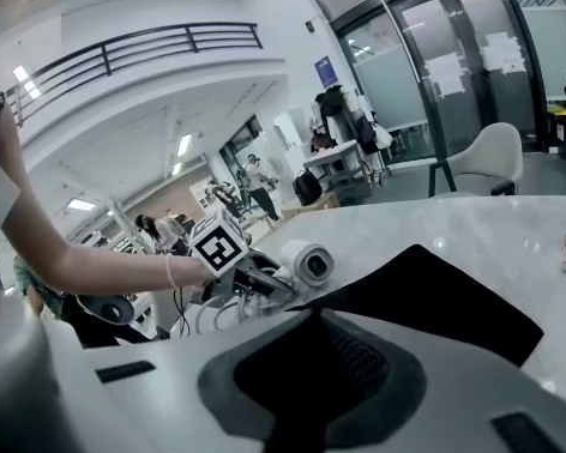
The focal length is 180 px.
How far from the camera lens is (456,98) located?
140.4cm

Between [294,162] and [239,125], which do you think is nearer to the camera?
[294,162]

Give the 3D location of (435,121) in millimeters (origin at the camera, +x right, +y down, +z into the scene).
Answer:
(2119, -1540, 1792)

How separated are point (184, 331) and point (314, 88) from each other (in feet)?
11.221

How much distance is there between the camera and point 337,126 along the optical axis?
2.362 meters

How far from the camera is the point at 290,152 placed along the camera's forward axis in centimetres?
327.9

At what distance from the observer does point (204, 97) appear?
9.252 ft

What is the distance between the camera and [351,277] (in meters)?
0.315

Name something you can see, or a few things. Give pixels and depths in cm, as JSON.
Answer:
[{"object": "cloth bag", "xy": [453, 295], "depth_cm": 16.8}]

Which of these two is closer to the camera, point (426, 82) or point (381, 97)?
point (426, 82)

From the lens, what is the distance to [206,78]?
2.048m

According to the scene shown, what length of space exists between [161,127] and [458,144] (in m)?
4.991

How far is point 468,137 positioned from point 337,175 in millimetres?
2026

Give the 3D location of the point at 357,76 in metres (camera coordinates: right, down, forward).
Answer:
(1.088, -2.427, 2.216)

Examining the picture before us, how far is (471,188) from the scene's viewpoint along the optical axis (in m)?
0.681

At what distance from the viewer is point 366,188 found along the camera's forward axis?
7.167 feet

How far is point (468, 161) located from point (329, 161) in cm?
154.8

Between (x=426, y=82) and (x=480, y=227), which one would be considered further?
(x=426, y=82)
